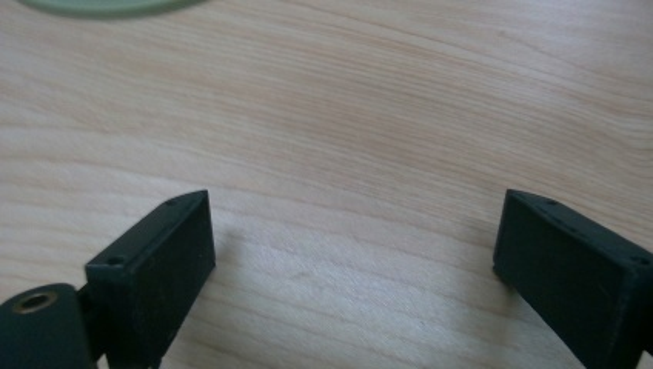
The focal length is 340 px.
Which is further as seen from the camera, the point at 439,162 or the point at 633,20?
the point at 633,20

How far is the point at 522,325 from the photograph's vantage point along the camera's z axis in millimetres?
93

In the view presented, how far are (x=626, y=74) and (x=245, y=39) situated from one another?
15.7 centimetres

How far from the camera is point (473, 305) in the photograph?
0.095 m

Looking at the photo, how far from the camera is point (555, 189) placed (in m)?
0.112

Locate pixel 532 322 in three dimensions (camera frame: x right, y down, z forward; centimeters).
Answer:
(5.8, 3.9, 9.3)

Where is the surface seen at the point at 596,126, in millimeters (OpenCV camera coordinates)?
(100, -21, 123)

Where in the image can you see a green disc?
(108, 5)

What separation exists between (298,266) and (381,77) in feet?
0.267

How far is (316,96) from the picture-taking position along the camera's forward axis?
129 mm

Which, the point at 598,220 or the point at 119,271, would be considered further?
the point at 598,220

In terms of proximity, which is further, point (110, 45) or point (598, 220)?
point (110, 45)

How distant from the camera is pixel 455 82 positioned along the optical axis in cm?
13.3

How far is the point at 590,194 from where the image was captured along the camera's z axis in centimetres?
11.1

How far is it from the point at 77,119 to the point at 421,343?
14.1 cm

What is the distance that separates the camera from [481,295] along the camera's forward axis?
96mm

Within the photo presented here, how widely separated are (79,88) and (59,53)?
0.025 metres

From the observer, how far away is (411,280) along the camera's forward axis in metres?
0.098
